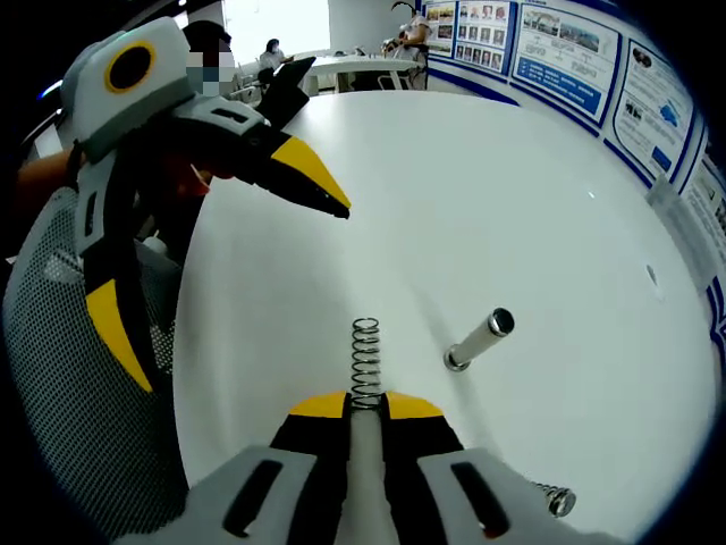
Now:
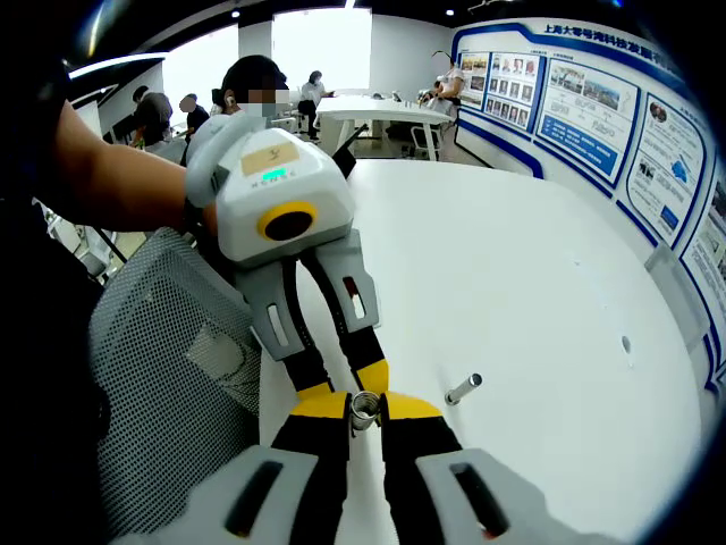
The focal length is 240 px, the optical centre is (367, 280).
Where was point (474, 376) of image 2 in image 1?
[498, 314]
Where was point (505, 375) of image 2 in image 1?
[532, 314]
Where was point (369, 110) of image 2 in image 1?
[330, 64]
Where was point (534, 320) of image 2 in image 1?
[553, 238]
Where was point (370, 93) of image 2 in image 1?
[332, 52]
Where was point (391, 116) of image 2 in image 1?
[355, 67]
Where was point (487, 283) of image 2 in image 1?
[481, 192]
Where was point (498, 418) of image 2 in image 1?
[532, 383]
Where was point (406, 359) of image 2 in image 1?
[374, 301]
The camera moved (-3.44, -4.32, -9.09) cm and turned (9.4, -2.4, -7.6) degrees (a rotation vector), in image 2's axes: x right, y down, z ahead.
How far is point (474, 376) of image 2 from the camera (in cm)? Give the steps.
Match in image 1: (498, 314)
Lens distortion: too large to triangulate
Depth ~ 17.1 cm
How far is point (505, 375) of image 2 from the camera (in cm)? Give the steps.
Match in image 1: (532, 314)
Lens distortion: too large to triangulate
Depth ~ 22.6 cm
